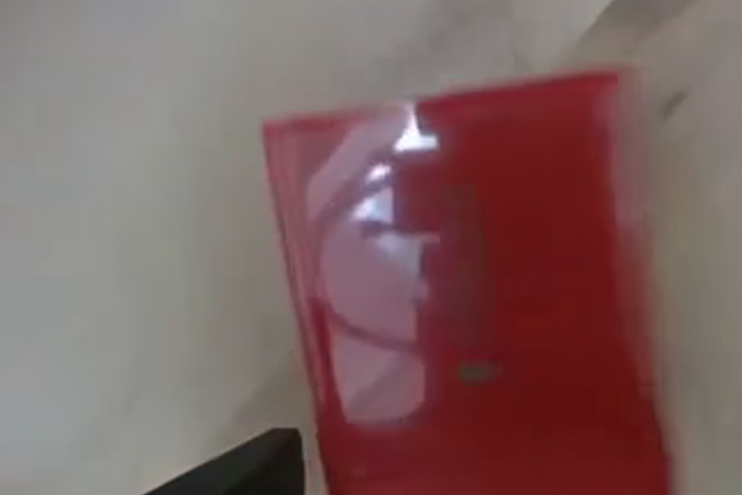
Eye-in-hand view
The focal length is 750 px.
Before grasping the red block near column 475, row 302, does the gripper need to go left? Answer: yes
